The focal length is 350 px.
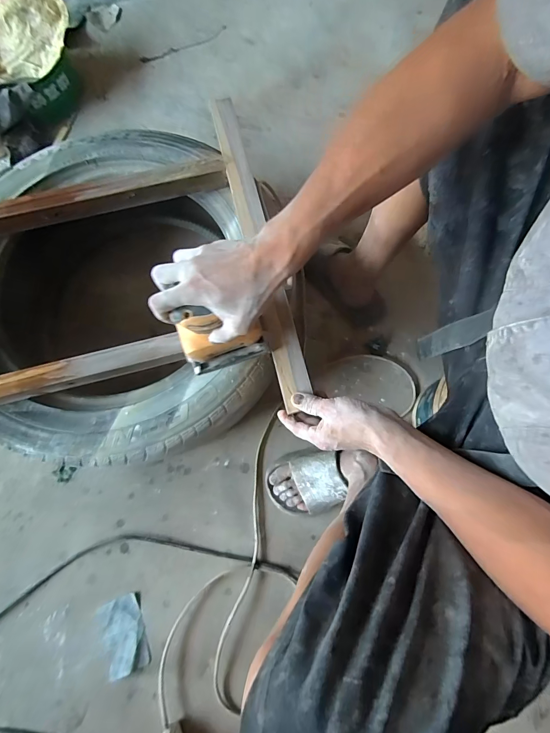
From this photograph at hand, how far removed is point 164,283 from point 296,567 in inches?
21.49

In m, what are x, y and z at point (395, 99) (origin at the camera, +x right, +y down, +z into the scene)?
(0.089, -0.198, 0.235)

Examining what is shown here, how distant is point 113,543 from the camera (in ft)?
2.18

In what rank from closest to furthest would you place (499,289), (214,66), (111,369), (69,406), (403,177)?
(403,177)
(499,289)
(111,369)
(69,406)
(214,66)

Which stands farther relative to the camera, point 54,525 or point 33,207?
point 54,525

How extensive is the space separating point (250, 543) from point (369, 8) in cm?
135.7

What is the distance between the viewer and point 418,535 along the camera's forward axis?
31.4 cm

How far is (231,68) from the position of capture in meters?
0.87

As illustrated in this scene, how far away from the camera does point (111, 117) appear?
33.61 inches

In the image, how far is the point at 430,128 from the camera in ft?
0.78

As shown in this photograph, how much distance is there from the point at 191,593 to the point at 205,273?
582mm

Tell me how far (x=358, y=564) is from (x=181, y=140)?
687 millimetres

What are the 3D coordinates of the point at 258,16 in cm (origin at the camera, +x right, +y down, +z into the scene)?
(-4.8, -99.5, 89.6)

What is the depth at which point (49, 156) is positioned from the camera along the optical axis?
1.957ft

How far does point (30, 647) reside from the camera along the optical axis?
634 mm

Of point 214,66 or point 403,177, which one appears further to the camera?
point 214,66

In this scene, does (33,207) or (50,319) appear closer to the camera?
(33,207)

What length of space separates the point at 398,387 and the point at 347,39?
94.3 cm

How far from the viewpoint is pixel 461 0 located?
0.29m

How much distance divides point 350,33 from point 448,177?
2.855ft

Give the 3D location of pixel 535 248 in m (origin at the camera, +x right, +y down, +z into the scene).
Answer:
(0.179, -0.082, 0.223)

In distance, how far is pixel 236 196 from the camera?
0.51 meters

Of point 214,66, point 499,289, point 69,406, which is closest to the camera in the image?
point 499,289
